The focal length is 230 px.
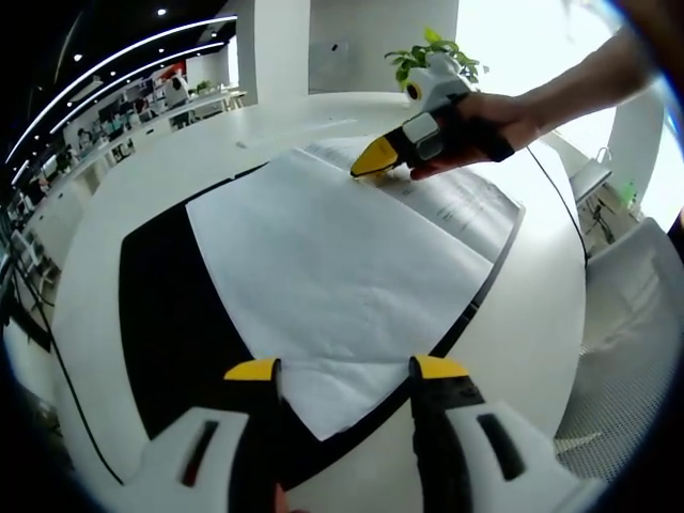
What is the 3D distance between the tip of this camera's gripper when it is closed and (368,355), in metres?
0.014

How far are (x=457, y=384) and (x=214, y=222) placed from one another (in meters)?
0.243

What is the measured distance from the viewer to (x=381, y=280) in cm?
16.1

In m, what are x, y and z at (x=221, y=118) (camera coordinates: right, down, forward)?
(-0.456, -0.513, 0.628)

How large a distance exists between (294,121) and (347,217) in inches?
17.06

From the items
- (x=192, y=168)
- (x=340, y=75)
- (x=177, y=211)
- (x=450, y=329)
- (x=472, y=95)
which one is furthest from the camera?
(x=340, y=75)

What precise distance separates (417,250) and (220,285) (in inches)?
6.33

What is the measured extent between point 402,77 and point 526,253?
838mm

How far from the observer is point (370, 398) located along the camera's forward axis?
0.108m

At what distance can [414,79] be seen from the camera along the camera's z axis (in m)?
0.198

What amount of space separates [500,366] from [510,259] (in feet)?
0.392

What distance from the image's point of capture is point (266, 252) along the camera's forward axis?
0.179m

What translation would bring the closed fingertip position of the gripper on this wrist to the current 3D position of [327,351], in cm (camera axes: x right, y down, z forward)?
(-1.4, -0.2, 1.1)

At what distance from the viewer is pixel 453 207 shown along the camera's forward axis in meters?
0.222

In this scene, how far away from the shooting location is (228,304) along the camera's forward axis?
0.146 meters

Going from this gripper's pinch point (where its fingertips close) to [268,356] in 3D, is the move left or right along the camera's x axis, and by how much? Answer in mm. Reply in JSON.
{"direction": "left", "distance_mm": 50}

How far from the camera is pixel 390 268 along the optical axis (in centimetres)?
16.8

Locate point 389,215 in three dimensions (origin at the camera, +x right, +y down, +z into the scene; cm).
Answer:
(4.2, -3.9, 20.8)

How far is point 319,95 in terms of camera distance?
0.880 metres

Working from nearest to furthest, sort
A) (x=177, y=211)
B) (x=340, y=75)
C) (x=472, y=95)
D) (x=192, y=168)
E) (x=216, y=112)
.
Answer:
(x=472, y=95) → (x=177, y=211) → (x=192, y=168) → (x=340, y=75) → (x=216, y=112)

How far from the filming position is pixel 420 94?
0.671ft

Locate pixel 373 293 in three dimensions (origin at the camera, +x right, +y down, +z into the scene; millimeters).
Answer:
(20, 26, 154)

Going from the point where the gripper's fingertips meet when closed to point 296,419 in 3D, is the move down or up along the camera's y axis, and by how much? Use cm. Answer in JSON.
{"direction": "down", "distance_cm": 3.0}

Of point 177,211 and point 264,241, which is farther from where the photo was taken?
point 177,211

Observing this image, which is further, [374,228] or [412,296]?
[374,228]

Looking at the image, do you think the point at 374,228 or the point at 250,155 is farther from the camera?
the point at 250,155
